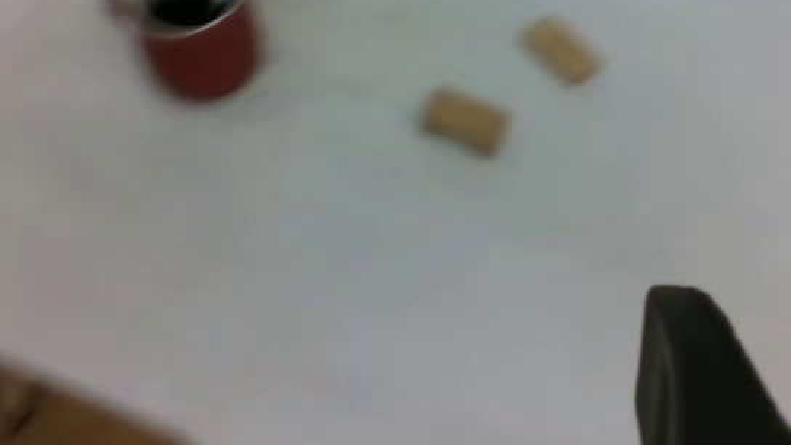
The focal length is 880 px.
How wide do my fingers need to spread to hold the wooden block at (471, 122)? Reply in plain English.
I'd estimate 0.035 metres.
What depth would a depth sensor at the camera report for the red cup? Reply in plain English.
0.646 metres, roughly.
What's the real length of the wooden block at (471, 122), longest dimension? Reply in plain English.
Roughly 0.059 metres.
